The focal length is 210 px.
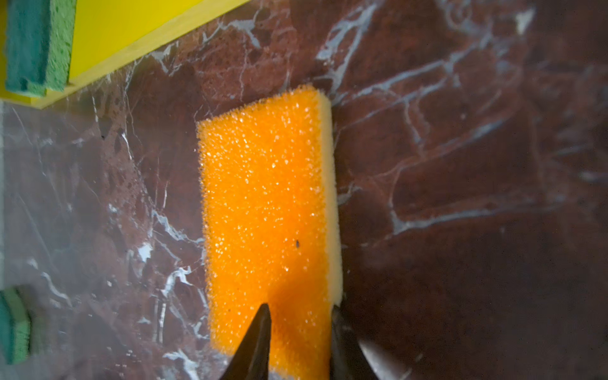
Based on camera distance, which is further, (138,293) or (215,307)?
(138,293)

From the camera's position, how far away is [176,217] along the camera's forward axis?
16.1 centimetres

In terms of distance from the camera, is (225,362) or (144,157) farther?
(144,157)

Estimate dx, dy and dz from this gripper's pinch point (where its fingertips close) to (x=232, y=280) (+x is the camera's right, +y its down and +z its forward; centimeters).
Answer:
(-3.5, -0.4, 2.6)

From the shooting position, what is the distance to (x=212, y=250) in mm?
135

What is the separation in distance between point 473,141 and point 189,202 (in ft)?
0.527

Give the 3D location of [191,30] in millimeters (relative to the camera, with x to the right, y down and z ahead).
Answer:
(-73, -105, 149)

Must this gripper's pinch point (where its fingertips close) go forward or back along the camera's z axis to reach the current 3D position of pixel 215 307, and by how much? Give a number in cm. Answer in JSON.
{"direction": "forward", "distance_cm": 4.2}

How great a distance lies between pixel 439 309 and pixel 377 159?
2.35 inches

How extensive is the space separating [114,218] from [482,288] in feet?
0.906

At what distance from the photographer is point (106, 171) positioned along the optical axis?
0.705 feet

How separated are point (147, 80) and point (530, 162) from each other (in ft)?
0.783

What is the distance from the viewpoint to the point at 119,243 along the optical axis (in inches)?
8.01

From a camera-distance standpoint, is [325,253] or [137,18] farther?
[137,18]

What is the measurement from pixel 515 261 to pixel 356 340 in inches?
2.33

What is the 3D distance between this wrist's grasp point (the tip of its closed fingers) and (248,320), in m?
0.034

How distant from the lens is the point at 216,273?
0.132 m

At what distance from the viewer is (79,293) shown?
254mm

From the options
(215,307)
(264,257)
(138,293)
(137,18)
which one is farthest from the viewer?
(138,293)

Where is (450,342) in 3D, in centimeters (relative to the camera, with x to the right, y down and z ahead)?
(5.8, 5.3, 8.0)

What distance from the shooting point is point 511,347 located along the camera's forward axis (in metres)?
0.072

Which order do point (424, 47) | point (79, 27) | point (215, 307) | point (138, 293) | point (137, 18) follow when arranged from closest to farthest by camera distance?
point (424, 47) < point (215, 307) < point (137, 18) < point (138, 293) < point (79, 27)

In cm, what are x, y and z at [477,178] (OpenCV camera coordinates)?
(6.5, -0.4, 7.6)

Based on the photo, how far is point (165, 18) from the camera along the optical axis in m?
0.142

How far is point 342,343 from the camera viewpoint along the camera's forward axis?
0.070 metres

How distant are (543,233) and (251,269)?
114 mm

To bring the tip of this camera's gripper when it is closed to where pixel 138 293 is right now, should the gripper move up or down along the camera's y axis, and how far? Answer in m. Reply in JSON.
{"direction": "down", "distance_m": 0.033}
